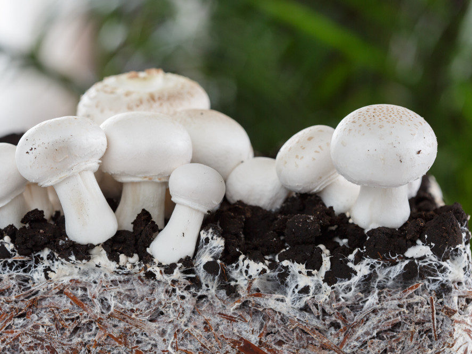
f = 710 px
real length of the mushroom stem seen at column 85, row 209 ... 1.3 inches
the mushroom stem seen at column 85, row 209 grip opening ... 0.8 inches
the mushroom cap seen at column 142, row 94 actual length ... 2.6 inches
